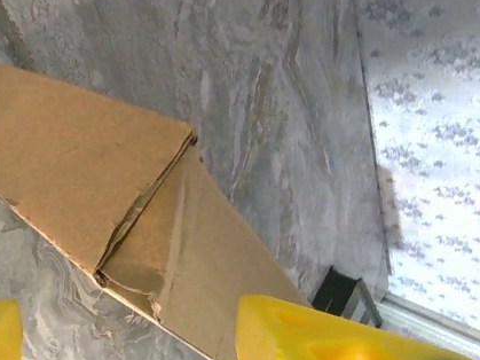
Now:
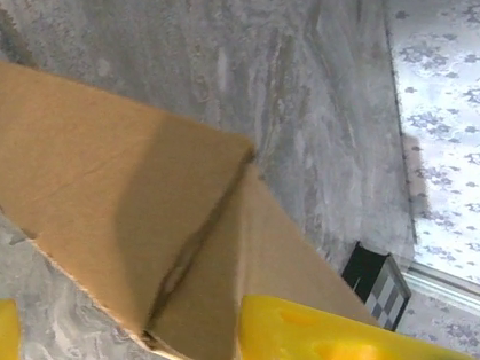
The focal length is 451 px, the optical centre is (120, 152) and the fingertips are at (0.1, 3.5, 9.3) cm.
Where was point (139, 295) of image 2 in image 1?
[96, 243]
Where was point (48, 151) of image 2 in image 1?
[33, 137]
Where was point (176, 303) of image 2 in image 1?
[124, 249]
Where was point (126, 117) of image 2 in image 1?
[99, 109]
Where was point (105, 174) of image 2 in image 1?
[78, 154]
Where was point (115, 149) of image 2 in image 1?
[87, 134]
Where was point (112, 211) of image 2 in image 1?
[81, 181]
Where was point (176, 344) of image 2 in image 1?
[122, 280]
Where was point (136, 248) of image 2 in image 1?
[97, 208]
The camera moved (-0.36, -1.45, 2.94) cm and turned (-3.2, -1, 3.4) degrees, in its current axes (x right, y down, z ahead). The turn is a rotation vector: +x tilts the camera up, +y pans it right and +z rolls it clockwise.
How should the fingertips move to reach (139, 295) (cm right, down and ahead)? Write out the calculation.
Same point in image 1: (96, 243)
Lens distortion: small
Corrected for the turn = (96, 243) rotated by (3.2, 1, -3.4) degrees = (109, 218)
Shift in y = 218 - 295 = -77 px
Pixels from centre = 218 - 152 = 66 px
Depth = (focal length * move down - pixels from centre * move ahead) / shift = (451 * (-1.45) - 66 * 2.94) / (-77) = (-653.95 - 194.04) / (-77) = -847.99 / (-77) = 11.0 cm
Right of the camera = (x - centre x) * depth / focal length = (139 - 120) * 11.0 / 451 = 0.5 cm
Down from the camera = (y - centre y) * depth / focal length = (295 - 152) * 11.0 / 451 = 3.5 cm
From the fingertips = (right, down, depth) - fingertips = (0.5, 3.5, 11.0) - (0.1, 3.5, 9.3) = (0.4, 0.0, 1.7) cm
Between the fingers? no
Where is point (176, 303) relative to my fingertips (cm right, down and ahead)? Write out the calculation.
Same point in image 1: (124, 249)
Lens distortion: small
Corrected for the turn = (124, 249) rotated by (3.2, 1, -3.4) degrees = (137, 222)
Shift in y = 222 - 303 = -81 px
Pixels from centre = 222 - 152 = 70 px
Depth = (focal length * move down - pixels from centre * move ahead) / shift = (451 * (-1.45) - 70 * 2.94) / (-81) = (-653.95 - 205.8) / (-81) = -859.75 / (-81) = 10.6 cm
Right of the camera = (x - centre x) * depth / focal length = (176 - 120) * 10.6 / 451 = 1.3 cm
Down from the camera = (y - centre y) * depth / focal length = (303 - 152) * 10.6 / 451 = 3.5 cm
From the fingertips = (right, down, depth) - fingertips = (1.3, 3.5, 10.6) - (0.1, 3.5, 9.3) = (1.2, 0.0, 1.3) cm
Between the fingers? maybe
